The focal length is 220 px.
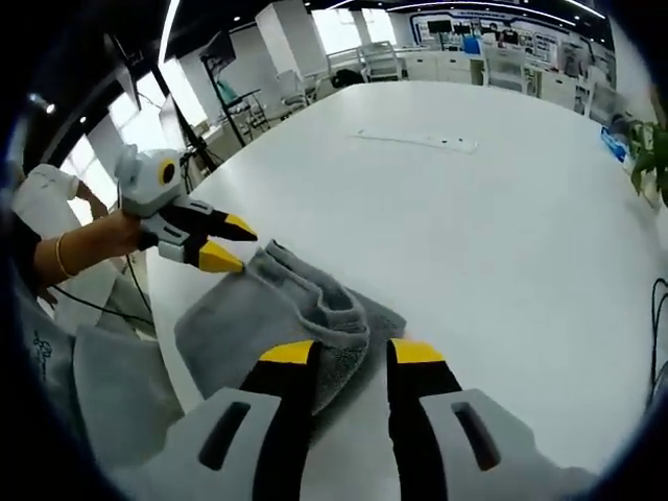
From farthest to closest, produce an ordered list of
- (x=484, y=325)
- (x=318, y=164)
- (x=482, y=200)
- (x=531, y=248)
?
(x=318, y=164), (x=482, y=200), (x=531, y=248), (x=484, y=325)

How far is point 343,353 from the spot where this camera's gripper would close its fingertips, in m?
0.048

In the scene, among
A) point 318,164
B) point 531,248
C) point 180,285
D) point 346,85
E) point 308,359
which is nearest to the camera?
point 308,359

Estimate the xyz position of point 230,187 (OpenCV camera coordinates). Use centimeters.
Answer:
(-29.8, -14.6, 50.1)

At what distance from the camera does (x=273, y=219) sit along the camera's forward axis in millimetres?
341

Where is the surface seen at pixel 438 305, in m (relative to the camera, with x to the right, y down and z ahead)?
(0.085, 0.056, 0.185)

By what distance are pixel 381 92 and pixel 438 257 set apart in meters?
0.772

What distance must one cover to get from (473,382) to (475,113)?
22.57 inches

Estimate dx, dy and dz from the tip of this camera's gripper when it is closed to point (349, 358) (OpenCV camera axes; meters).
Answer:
(-0.009, 0.037, 0.033)

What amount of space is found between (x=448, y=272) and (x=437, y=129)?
0.340 meters

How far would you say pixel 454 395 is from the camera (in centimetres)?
5.4

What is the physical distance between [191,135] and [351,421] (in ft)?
3.439

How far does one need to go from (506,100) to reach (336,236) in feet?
2.338

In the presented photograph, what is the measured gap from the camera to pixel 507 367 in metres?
0.126

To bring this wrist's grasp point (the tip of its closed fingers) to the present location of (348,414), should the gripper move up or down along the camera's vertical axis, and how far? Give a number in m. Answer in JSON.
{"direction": "down", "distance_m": 0.088}

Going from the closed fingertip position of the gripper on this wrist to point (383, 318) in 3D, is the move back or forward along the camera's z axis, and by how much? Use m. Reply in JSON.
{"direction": "forward", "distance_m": 0.060}

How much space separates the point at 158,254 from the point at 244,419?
2.040 feet

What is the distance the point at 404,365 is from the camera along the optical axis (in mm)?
78

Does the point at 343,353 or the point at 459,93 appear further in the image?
the point at 459,93

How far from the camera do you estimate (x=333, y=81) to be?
2137mm

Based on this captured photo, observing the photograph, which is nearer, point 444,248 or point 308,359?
point 308,359

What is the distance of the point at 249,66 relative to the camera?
125.87 inches

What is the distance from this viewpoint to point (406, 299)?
19.9 cm

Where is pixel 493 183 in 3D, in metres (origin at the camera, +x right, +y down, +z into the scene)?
(0.210, -0.087, 0.257)

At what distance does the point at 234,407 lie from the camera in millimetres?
50

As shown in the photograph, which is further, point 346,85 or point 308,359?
point 346,85

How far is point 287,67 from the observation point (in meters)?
3.153
